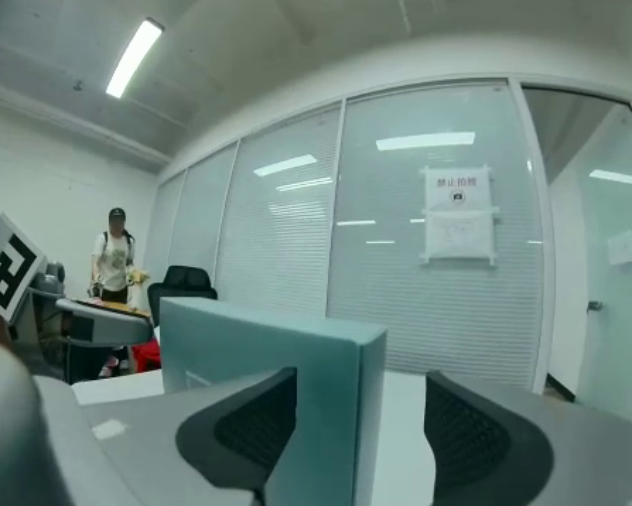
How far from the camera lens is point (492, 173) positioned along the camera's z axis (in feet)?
2.541

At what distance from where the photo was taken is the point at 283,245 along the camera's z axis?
1.381 metres

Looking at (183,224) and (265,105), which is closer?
(265,105)

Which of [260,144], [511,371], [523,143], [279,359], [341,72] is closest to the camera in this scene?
[279,359]

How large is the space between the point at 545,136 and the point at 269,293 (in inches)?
82.08

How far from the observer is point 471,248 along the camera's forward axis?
2.577ft

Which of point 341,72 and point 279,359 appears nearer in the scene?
point 279,359

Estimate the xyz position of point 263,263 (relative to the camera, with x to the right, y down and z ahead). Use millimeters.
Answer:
(-352, 69, 1459)

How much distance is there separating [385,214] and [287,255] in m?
0.642

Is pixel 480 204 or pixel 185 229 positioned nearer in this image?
pixel 480 204

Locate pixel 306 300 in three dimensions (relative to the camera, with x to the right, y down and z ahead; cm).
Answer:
(-6.1, 27.0, 122.1)

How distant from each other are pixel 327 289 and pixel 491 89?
150.1 cm

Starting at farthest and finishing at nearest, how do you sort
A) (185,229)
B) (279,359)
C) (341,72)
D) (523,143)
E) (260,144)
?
(185,229), (260,144), (341,72), (523,143), (279,359)

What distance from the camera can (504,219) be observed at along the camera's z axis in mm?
725

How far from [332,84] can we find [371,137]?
2.276ft

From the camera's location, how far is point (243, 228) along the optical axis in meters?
1.637

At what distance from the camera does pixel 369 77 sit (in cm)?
125.5

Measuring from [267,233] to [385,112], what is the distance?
1.080 m

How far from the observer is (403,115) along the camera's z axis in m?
1.076

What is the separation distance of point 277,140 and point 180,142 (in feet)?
7.951

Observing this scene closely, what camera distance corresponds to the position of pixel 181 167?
2.676 m

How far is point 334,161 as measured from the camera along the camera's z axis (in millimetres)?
1270

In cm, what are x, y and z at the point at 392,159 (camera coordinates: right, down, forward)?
(39.6, -52.1, 107.1)
